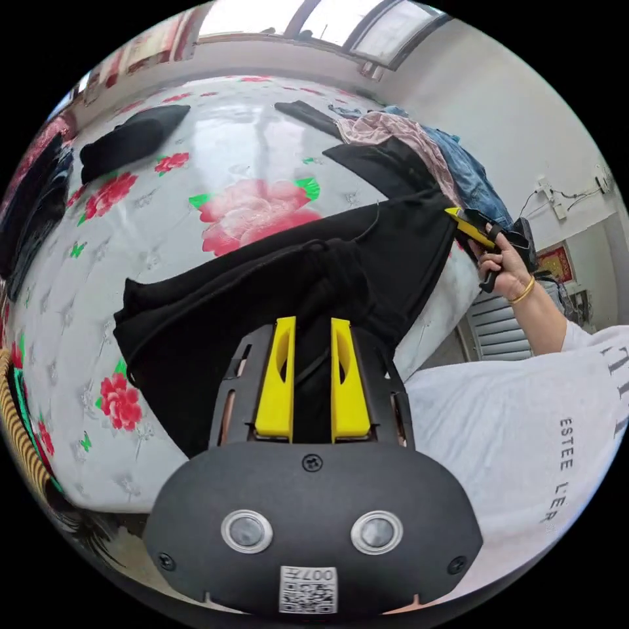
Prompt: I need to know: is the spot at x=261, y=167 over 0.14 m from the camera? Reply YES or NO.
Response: YES

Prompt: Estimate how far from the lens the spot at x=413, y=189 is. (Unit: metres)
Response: about 0.478 m

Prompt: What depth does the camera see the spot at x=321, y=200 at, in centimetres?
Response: about 33.9 cm

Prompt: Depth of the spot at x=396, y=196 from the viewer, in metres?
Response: about 0.430 m

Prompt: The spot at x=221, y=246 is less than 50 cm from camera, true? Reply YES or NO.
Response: YES

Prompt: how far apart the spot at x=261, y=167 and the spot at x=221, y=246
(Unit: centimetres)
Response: about 23.4 cm

